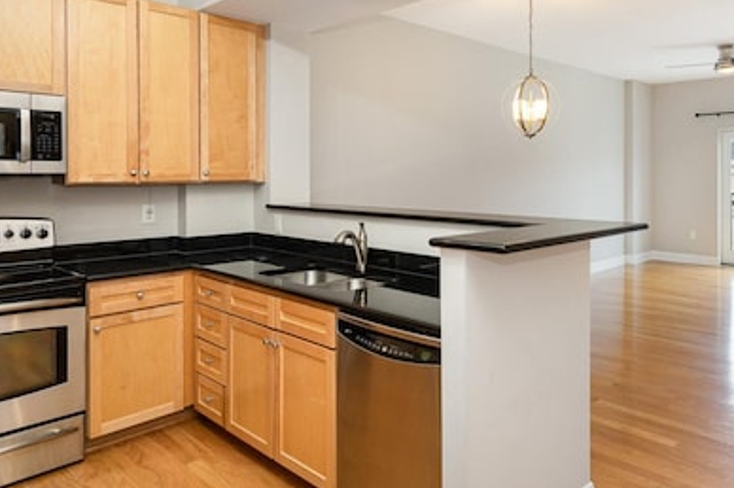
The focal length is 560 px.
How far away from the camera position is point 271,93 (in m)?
3.81

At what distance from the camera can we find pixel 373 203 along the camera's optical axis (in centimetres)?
489

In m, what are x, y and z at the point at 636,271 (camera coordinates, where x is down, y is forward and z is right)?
(0.39, 7.50, 3.79)

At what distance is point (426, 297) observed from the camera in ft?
7.81

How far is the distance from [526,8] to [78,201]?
356cm

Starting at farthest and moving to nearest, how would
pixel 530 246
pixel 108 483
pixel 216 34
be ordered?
1. pixel 216 34
2. pixel 108 483
3. pixel 530 246

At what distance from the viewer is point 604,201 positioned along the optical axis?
7603 millimetres

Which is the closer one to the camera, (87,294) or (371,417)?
(371,417)

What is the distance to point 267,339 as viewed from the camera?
2763mm

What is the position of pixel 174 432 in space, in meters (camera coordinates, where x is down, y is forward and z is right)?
(1.00, 3.41, -1.00)

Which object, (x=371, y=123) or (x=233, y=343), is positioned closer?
(x=233, y=343)

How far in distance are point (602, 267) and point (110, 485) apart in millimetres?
6423

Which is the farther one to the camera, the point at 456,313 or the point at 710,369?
the point at 710,369

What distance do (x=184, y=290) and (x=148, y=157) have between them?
784 millimetres

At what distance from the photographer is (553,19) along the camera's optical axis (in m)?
4.76

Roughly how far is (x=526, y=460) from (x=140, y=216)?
2.82 m

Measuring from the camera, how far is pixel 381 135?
4.88m

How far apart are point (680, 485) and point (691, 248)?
6524 mm

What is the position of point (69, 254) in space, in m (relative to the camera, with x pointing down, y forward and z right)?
(0.03, 3.55, -1.65)

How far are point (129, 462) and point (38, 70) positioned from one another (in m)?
1.99

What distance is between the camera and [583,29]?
16.4ft

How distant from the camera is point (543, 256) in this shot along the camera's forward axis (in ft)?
6.70

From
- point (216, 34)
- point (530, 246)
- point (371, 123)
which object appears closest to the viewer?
point (530, 246)
